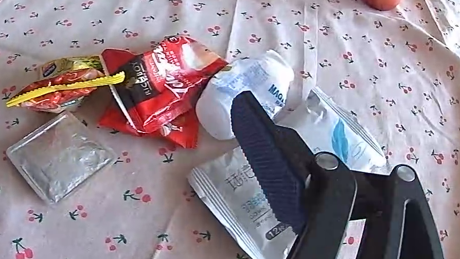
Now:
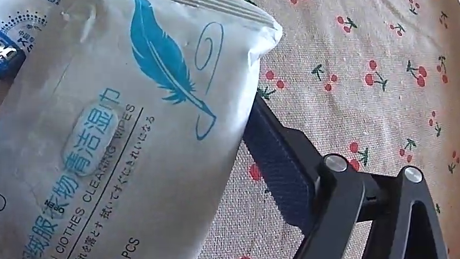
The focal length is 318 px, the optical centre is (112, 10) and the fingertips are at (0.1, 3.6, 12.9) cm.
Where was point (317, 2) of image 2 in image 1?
[386, 115]
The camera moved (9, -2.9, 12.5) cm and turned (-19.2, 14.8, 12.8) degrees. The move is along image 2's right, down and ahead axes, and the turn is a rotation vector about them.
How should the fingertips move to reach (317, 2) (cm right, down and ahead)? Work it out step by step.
Match in image 1: (386, 115)
Lens distortion: too large to triangulate
Estimated depth ~ 13.7 cm
Right of the camera ~ 10.4 cm
Down from the camera ~ -0.4 cm
From the fingertips = (right, down, depth) - fingertips = (10.4, -0.4, 13.7) - (0.1, 3.6, 12.9) = (10.3, -4.0, 0.8) cm
Between the fingers? no
